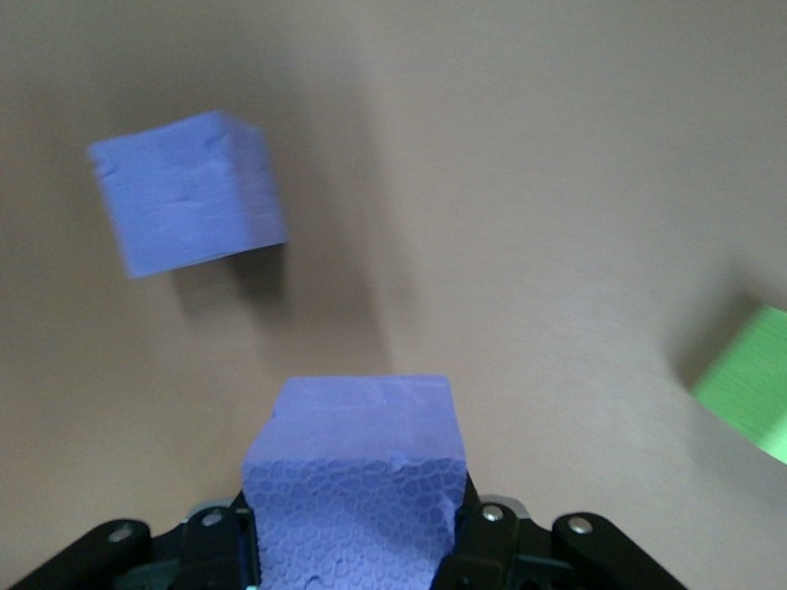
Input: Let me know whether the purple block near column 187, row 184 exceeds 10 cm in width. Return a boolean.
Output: False
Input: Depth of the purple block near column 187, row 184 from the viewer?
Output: ~20.8 cm.
